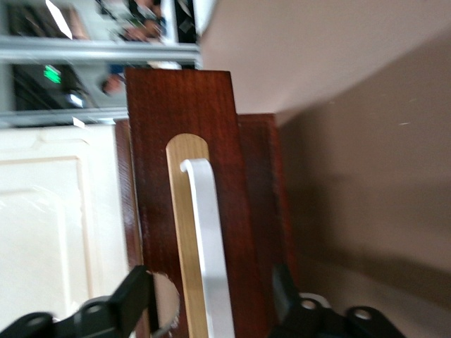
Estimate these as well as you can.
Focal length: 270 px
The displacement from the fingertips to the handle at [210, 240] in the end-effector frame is 0.1 inches right, 0.5 inches up and 0.1 inches back.
